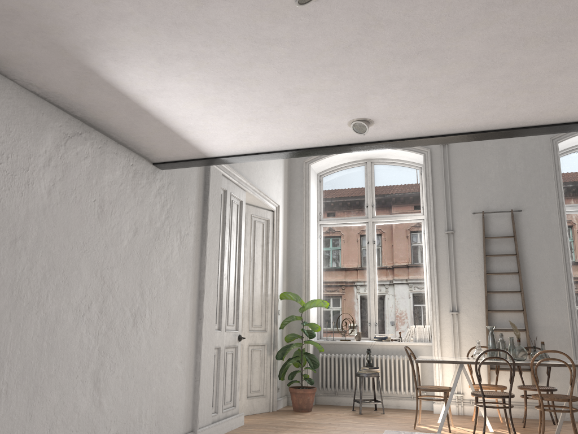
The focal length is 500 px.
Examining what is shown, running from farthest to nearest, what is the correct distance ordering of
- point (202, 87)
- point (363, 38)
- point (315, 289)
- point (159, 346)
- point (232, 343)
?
point (315, 289) → point (232, 343) → point (159, 346) → point (202, 87) → point (363, 38)

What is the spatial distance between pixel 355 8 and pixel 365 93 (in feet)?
2.69

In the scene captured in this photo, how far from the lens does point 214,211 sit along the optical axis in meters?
5.44

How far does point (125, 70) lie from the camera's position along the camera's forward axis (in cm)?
278

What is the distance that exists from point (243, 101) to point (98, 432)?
8.08 ft

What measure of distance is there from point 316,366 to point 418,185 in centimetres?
333

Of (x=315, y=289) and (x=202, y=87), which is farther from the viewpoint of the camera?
(x=315, y=289)

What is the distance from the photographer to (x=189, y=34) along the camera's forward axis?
2431 millimetres

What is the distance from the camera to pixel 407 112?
128 inches

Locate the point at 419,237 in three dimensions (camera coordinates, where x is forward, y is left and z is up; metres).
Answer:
(7.94, -2.06, -0.26)

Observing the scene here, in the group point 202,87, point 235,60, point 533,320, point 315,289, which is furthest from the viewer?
point 315,289

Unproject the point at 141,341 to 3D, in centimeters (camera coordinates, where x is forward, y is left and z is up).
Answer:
(401, 118, -96)

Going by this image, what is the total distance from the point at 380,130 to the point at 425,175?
14.1 feet

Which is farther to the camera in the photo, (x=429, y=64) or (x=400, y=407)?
(x=400, y=407)

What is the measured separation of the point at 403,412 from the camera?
6.89 metres

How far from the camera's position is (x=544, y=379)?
259 inches

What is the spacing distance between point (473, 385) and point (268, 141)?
4.36 metres

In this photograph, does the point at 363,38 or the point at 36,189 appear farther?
the point at 36,189

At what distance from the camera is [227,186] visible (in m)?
5.88

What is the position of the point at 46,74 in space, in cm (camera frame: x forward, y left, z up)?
(282, 137, 83)

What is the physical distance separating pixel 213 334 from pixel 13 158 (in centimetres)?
294

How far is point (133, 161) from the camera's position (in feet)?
13.2

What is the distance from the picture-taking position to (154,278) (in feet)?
13.9
